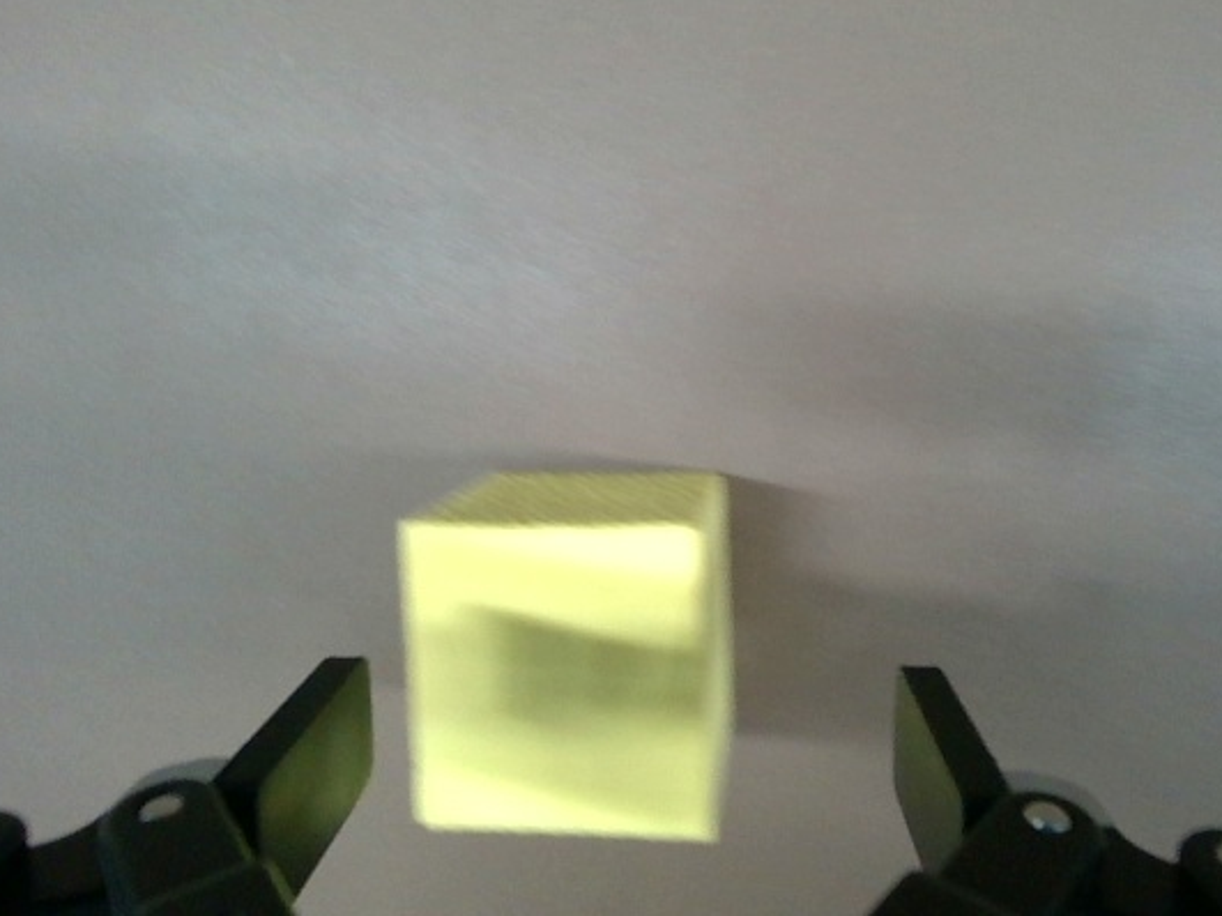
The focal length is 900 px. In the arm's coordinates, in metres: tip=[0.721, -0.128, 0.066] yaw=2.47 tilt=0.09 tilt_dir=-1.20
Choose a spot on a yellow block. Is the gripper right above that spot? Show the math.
Yellow block: at (571, 666)
Where the gripper would land: (640, 694)
Gap right in the image ≈ -0.014 m
Gap up in the image ≈ 0.006 m
Image right, in the arm's axes = (cos(yaw), sin(yaw)) = (cos(2.47), sin(2.47)) = (-0.783, 0.622)
Image up, in the arm's axes = (-sin(yaw), cos(yaw)) = (-0.622, -0.783)
Move = gap right * image right + gap up * image up = -0.014 * (-0.783, 0.622) + 0.006 * (-0.622, -0.783) = (0.007, -0.013) m
New position = tip + move = (0.721, -0.128) + (0.007, -0.013) = (0.728, -0.141) m
Distance to move = sqrt(0.007^2 + (-0.013)^2) = 0.015 m
Lined up (within 0.02 m)? 0.015 < 0.02, so yes
